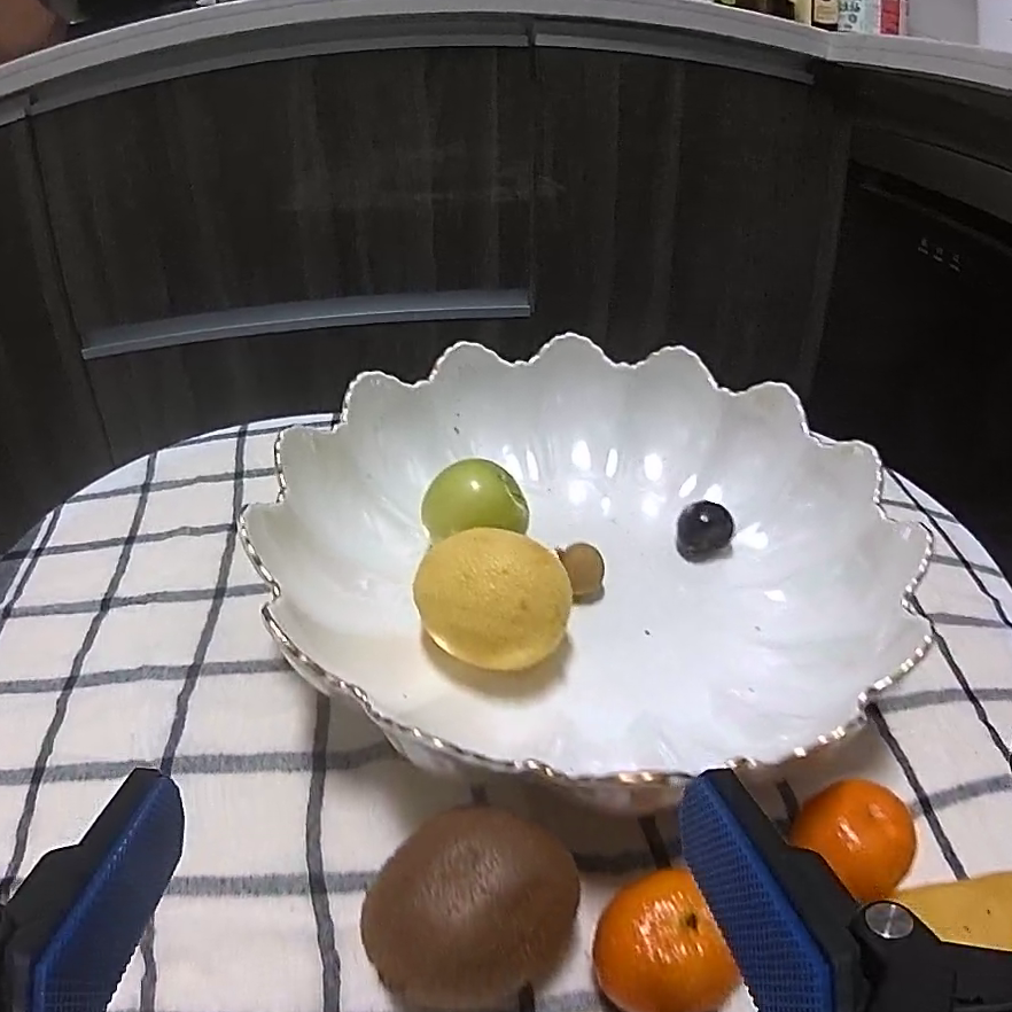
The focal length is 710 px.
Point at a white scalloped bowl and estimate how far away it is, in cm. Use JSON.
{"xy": [748, 658], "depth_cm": 28.1}
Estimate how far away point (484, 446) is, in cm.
38.4
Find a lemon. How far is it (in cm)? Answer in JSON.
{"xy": [493, 596], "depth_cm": 25.2}
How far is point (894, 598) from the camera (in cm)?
23.9
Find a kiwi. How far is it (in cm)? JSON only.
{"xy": [468, 917], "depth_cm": 17.0}
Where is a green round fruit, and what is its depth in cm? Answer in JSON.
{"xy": [474, 492], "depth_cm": 30.7}
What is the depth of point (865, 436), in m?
0.742
